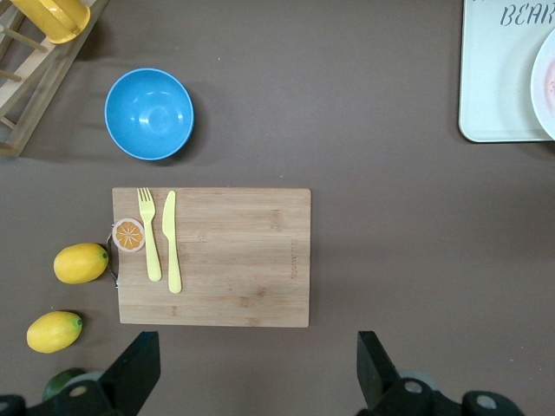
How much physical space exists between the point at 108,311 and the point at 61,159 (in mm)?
277

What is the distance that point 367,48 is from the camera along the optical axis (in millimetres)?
535

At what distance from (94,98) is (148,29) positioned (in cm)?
14.5

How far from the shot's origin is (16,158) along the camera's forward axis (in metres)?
0.567

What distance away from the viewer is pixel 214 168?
1.843 ft

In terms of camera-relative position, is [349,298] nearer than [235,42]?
No

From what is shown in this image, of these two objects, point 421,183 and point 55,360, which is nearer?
point 421,183

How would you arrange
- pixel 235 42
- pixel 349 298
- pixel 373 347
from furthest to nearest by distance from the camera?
pixel 349 298 → pixel 235 42 → pixel 373 347

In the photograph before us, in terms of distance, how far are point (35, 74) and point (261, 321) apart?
1.717 ft

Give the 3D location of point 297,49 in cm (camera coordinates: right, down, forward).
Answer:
(2.7, -26.0, 53.7)

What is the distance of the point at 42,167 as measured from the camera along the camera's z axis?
0.568 m

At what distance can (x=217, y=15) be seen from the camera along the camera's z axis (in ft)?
1.752

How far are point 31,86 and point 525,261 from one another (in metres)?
0.870

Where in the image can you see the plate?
(546, 87)

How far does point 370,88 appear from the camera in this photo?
54.2cm

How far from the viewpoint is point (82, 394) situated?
4.00 inches

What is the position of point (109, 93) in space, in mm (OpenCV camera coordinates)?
(-255, -177, 499)

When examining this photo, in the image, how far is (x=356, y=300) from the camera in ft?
1.905
